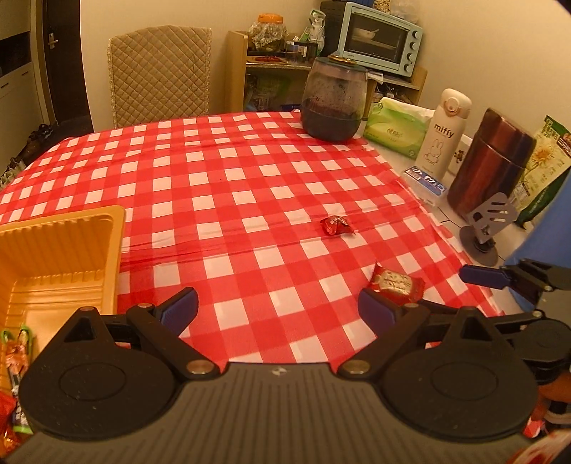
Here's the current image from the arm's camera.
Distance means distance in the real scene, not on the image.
how far between the spot at (172, 243) and the spot at (438, 338)
27.5 centimetres

depth of the spot at (431, 235)
34.6 centimetres

Is the spot at (386, 333) or the spot at (81, 243) the nearer one?
the spot at (386, 333)

For my depth test, please say which of the spot at (257, 48) and the spot at (438, 338) is the farther object.
the spot at (257, 48)

